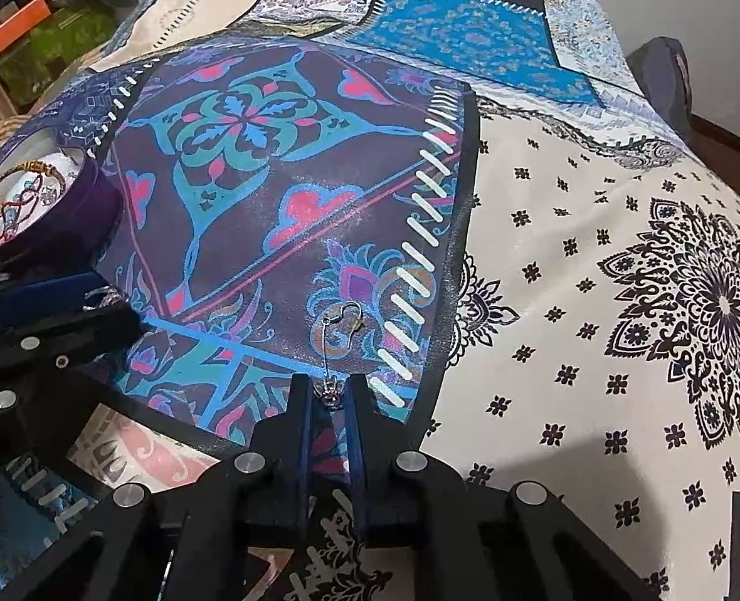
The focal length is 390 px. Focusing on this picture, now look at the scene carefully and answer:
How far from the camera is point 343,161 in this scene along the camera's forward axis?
151 mm

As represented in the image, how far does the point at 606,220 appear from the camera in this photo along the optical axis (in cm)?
13.0

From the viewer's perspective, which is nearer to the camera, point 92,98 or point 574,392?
point 574,392

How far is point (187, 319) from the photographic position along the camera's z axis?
0.141 metres

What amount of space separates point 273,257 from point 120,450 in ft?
0.308

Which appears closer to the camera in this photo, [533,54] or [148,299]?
[148,299]

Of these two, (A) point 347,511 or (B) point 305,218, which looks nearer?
(A) point 347,511

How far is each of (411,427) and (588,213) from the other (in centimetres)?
10.4

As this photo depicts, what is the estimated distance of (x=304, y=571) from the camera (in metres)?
0.090

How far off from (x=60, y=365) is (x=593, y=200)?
210 millimetres

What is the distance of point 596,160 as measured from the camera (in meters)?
0.168

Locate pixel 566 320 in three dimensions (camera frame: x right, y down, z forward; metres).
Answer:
(0.066, 0.007, 0.117)

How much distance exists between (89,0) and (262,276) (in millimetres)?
1789

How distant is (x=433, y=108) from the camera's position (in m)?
0.165

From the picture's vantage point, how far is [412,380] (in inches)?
5.00

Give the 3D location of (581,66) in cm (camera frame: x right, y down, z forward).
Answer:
(25.8, -26.6, 34.3)

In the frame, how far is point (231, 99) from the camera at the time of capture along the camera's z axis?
0.173 metres

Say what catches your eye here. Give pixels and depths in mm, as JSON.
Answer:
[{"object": "small earring", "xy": [332, 391], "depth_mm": 127}, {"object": "patchwork bedspread", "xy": [648, 267], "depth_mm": 109}]
